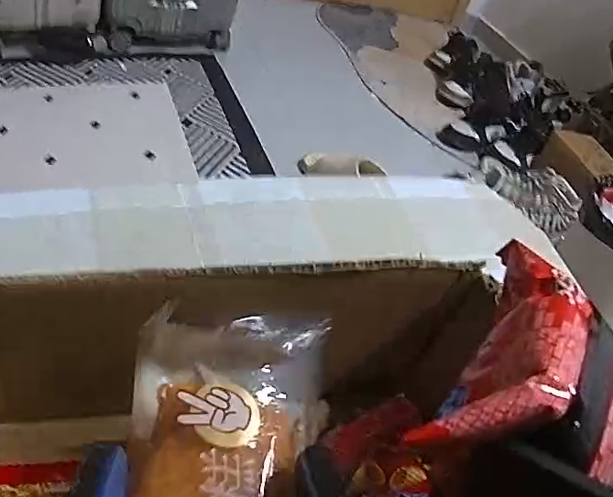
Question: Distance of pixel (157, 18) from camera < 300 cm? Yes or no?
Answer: Yes

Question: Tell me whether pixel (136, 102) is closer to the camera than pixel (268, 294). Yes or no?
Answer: No

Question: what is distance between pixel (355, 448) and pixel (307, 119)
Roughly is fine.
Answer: Around 142 cm, point to point.

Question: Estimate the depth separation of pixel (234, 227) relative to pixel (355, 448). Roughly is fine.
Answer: 21 cm, approximately.

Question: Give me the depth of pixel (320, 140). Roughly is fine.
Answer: The camera is 149 cm from pixel (320, 140).

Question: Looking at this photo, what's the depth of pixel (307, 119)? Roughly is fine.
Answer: About 155 cm.

